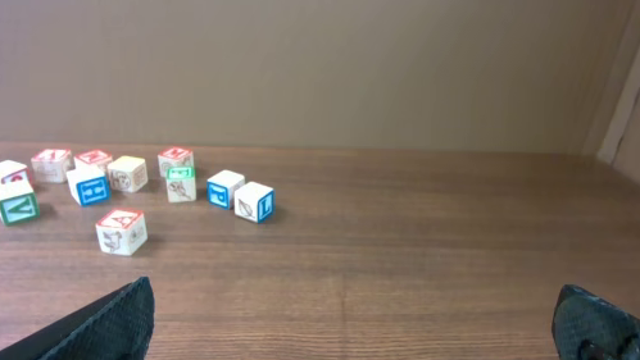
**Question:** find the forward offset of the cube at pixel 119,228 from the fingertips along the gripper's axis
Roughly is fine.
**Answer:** 9 in.

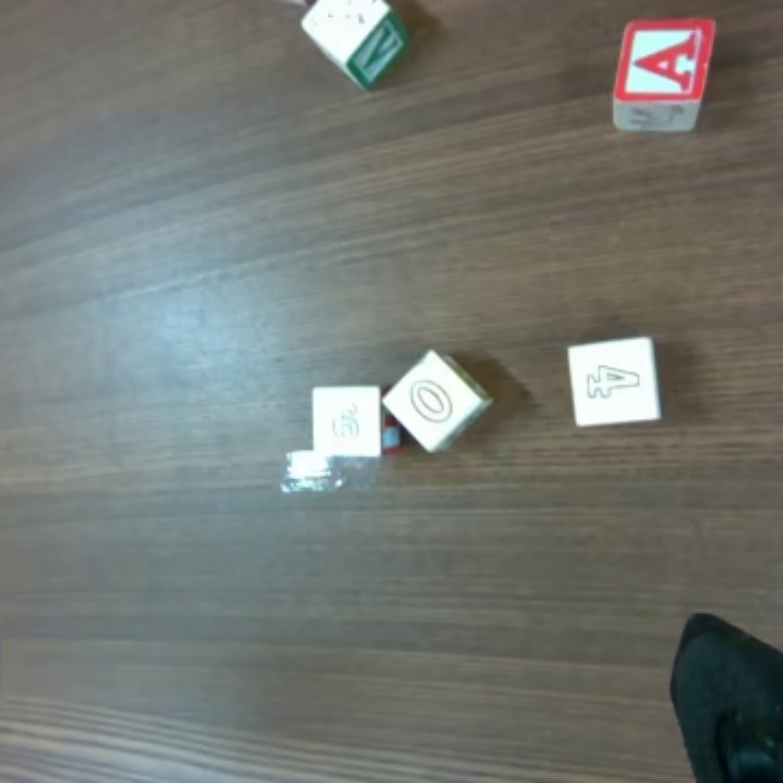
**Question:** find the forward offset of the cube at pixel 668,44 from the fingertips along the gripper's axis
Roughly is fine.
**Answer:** 8 in.

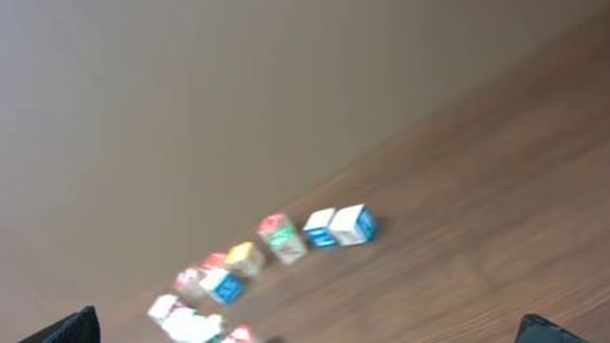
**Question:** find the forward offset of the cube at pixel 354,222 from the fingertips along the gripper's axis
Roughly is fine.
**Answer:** 12 in.

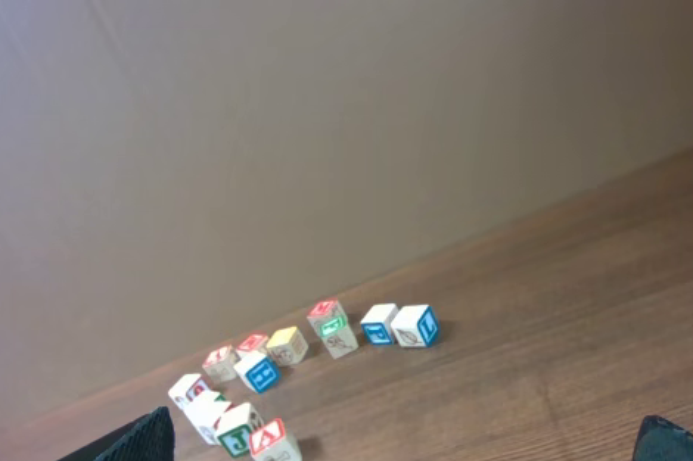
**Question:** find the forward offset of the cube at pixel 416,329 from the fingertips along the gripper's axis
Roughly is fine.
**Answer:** 12 in.

